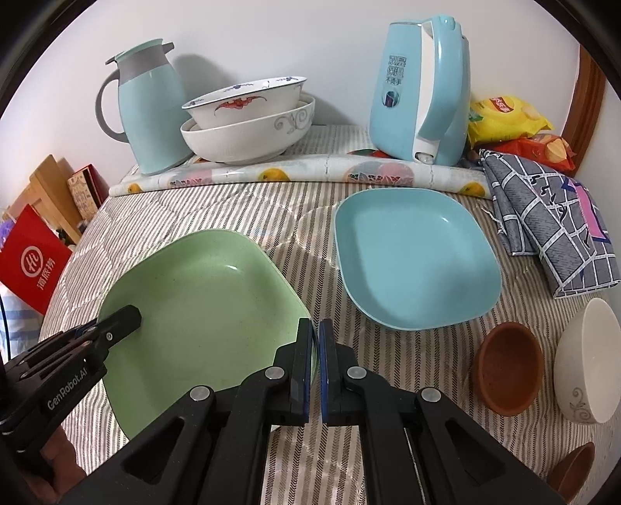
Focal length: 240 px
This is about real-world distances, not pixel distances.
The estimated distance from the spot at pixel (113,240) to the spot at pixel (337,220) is 12.5in.
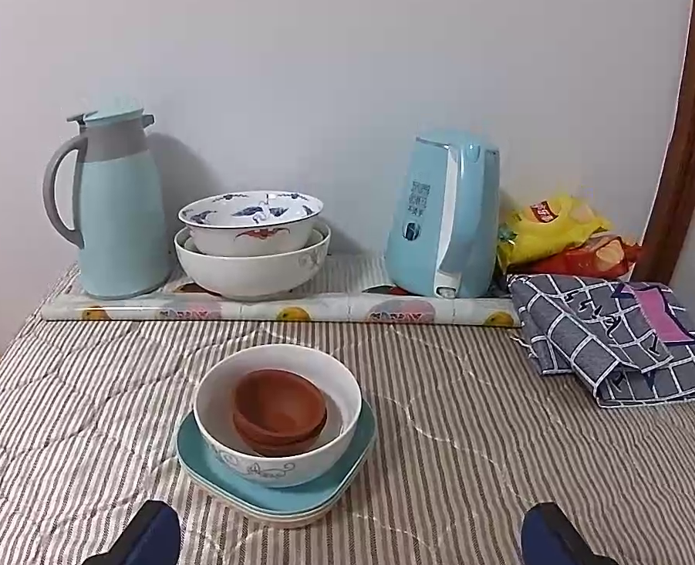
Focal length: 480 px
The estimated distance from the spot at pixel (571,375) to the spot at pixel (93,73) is 29.5in.
